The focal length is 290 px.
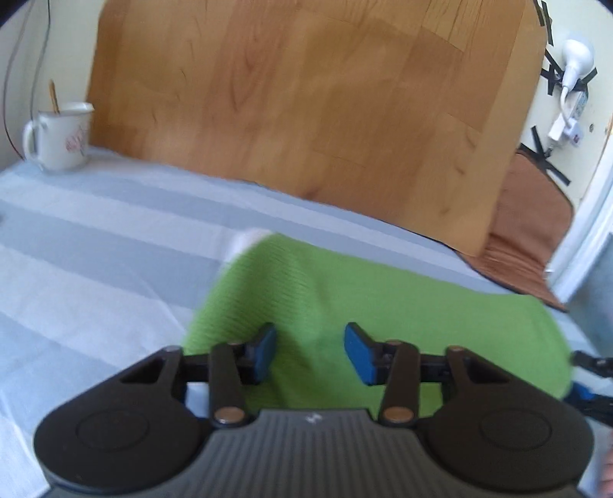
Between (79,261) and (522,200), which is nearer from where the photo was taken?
(79,261)

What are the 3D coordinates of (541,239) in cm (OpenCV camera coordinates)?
(55.2, -5.8, 52.7)

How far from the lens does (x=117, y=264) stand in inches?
7.08

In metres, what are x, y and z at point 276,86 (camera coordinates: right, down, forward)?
(-0.052, -0.254, 0.351)

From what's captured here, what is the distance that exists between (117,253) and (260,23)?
0.350 m

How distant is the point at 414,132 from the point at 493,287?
0.926 ft

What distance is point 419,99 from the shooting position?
14.62 inches

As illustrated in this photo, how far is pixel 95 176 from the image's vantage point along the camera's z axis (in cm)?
27.5

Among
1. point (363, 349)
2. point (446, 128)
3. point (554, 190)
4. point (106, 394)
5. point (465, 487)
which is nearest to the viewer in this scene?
point (465, 487)

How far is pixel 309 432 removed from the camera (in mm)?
54

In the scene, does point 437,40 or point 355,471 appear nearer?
point 355,471

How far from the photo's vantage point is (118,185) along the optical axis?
27.5cm

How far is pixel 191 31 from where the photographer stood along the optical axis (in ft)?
0.917

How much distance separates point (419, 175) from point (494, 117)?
0.190 meters

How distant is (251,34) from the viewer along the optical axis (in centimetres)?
29.8

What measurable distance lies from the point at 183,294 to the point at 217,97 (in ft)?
1.037

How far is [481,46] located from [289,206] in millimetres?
429

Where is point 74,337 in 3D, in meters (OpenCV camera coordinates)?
(-0.139, 0.043, 0.120)

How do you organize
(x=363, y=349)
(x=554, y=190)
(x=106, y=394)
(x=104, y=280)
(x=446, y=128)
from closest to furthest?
(x=106, y=394)
(x=363, y=349)
(x=104, y=280)
(x=446, y=128)
(x=554, y=190)

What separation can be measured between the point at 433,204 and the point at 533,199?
259mm

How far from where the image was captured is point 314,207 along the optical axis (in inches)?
16.40

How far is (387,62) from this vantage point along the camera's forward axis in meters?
0.336
